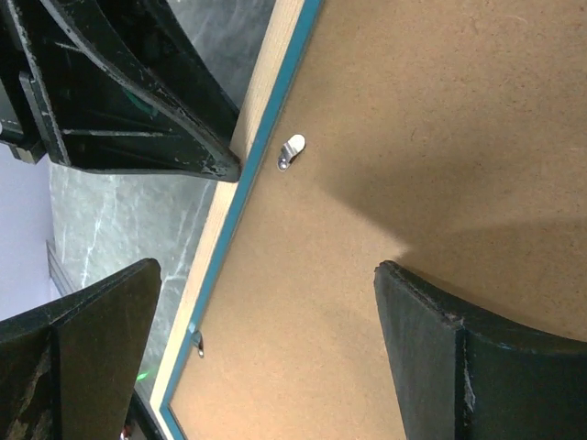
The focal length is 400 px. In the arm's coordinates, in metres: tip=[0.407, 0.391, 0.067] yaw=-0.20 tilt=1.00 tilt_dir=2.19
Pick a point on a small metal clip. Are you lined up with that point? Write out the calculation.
Small metal clip: at (293, 147)
Spot straight below the gripper: (338, 245)
Offset right in the picture ~ -0.026 m
Offset up in the picture ~ 0.042 m
Picture right, in the arm's axes = (cos(yaw), sin(yaw)) = (cos(-0.20), sin(-0.20)) = (0.980, -0.199)
Picture up, in the arm's axes = (-sin(yaw), cos(yaw)) = (0.199, 0.980)
Move = offset right * picture right + offset up * picture up = -0.026 * (0.980, -0.199) + 0.042 * (0.199, 0.980) = (-0.017, 0.046) m
Goal = tip + move = (0.407, 0.391) + (-0.017, 0.046) = (0.390, 0.437) m
Distance to move = sqrt((-0.017)**2 + 0.046**2) = 0.049 m
Lined up (within 0.02 m)? 0.049 >= 0.02, so no
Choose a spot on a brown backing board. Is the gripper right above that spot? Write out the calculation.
Brown backing board: at (473, 109)
Spot straight below the gripper: (338, 245)
Offset right in the picture ~ 0.053 m
Offset up in the picture ~ 0.058 m
Picture right, in the arm's axes = (cos(yaw), sin(yaw)) = (cos(-0.20), sin(-0.20)) = (0.980, -0.199)
Picture up, in the arm's axes = (-sin(yaw), cos(yaw)) = (0.199, 0.980)
Move = offset right * picture right + offset up * picture up = 0.053 * (0.980, -0.199) + 0.058 * (0.199, 0.980) = (0.063, 0.046) m
Goal = tip + move = (0.407, 0.391) + (0.063, 0.046) = (0.470, 0.437) m
Distance to move = sqrt(0.063**2 + 0.046**2) = 0.078 m
Lined up (within 0.02 m)? 0.078 >= 0.02, so no
